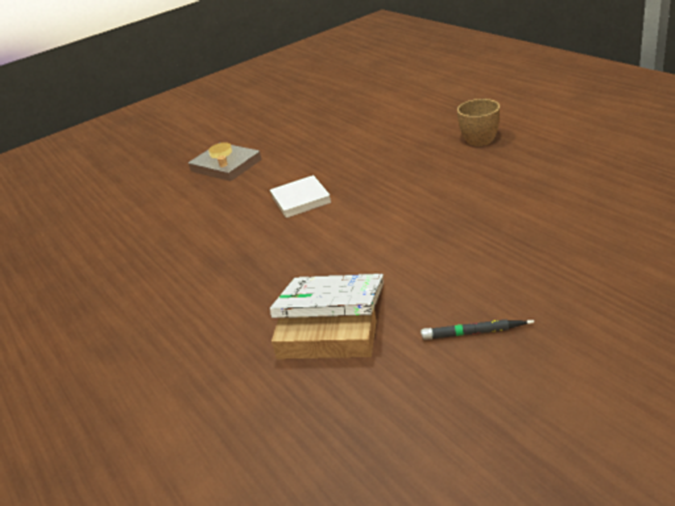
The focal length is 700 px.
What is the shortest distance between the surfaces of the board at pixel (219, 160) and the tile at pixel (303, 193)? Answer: 78 mm
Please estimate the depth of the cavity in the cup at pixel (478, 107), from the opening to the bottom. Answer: 37 mm
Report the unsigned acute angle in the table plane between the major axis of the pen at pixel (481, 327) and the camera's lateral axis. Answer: 0 degrees
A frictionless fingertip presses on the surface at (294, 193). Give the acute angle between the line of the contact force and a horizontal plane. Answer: 90 degrees
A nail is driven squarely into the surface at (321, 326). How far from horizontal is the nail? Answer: 90 degrees
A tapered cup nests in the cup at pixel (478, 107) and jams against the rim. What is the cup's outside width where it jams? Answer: 45 mm
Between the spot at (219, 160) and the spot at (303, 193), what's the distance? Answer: 138 mm
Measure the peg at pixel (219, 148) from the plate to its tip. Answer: 7 mm
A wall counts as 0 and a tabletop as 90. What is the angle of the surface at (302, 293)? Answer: 70 degrees
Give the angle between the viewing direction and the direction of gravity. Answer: 56 degrees
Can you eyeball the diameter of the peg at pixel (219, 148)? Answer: 29 mm
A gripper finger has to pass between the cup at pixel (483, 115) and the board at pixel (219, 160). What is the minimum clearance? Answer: 249 mm
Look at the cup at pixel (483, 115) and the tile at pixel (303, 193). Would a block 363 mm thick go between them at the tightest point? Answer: No
